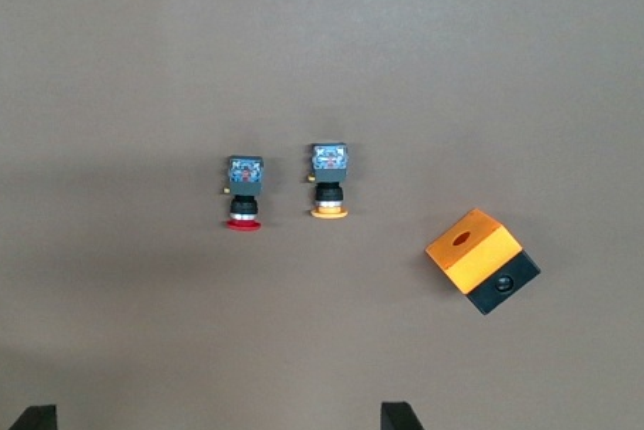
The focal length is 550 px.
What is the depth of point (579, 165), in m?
0.584
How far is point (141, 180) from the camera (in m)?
0.603
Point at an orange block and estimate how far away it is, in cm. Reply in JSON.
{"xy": [477, 246], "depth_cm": 53.5}
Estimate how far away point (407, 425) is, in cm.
13.2
